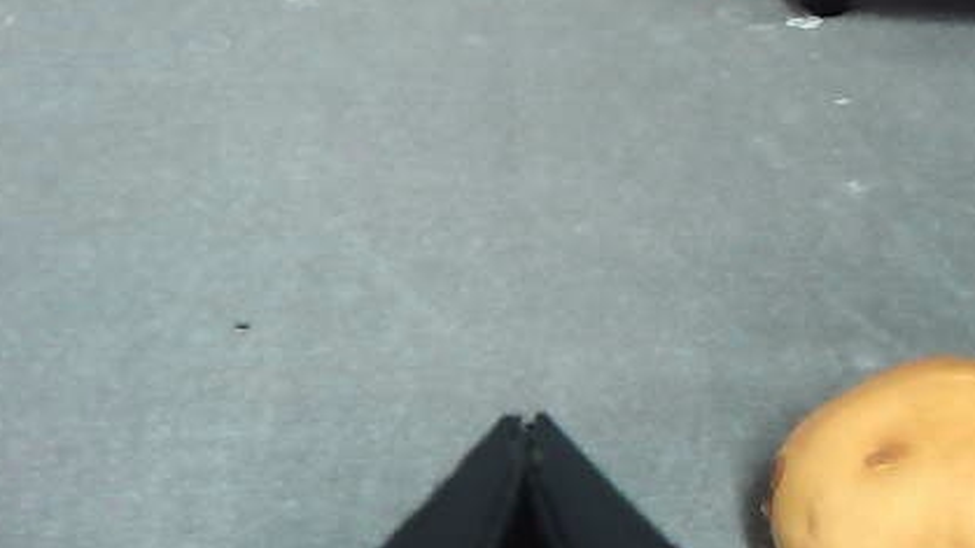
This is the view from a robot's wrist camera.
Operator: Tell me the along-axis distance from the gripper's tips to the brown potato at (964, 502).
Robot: 5.4 centimetres
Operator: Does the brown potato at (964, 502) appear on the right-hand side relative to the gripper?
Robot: Yep
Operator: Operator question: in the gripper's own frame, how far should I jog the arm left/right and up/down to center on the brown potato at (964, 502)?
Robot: 7.7 centimetres to the right, 3.9 centimetres down
